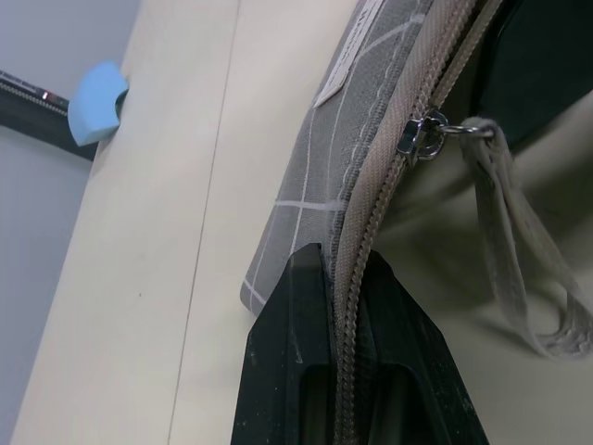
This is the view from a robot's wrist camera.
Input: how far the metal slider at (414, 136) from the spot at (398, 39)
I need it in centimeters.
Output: 2.5 centimeters
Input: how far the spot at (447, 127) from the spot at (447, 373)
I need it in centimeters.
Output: 4.5 centimeters
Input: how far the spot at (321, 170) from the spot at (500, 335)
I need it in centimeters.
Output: 6.6 centimeters
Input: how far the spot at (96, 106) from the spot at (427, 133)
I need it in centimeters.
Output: 55.7 centimeters
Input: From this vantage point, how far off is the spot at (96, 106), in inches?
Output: 20.1 inches
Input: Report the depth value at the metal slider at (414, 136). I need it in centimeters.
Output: 6.7 centimeters
